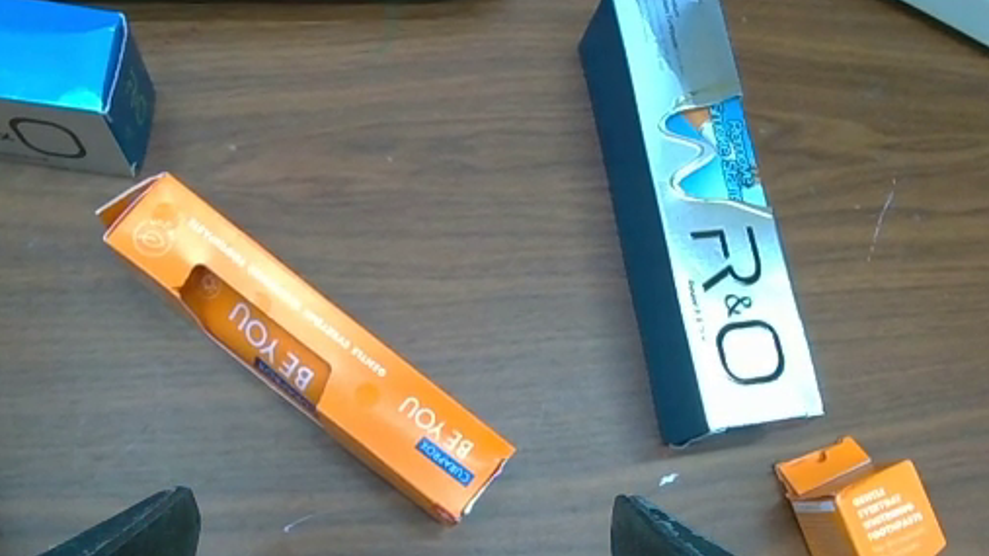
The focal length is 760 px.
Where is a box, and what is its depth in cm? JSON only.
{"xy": [728, 359], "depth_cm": 27.7}
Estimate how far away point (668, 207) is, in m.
0.287
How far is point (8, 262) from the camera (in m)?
0.291
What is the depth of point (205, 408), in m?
0.289
